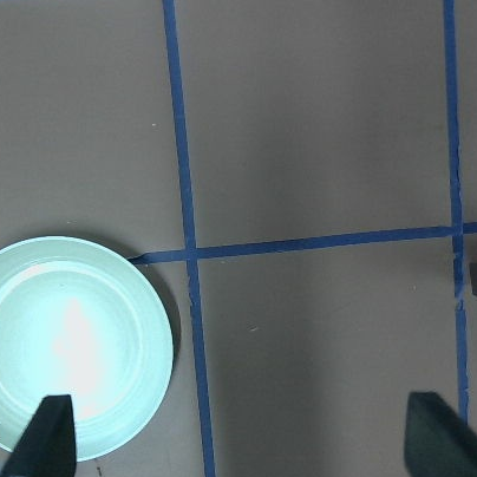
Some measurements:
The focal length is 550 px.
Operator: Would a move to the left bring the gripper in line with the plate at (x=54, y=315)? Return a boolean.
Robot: true
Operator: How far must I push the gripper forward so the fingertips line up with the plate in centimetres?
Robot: 32.0 cm
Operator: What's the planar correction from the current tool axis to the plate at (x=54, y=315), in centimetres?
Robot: left 14.7 cm, down 6.8 cm
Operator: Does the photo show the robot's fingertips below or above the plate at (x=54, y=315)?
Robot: below
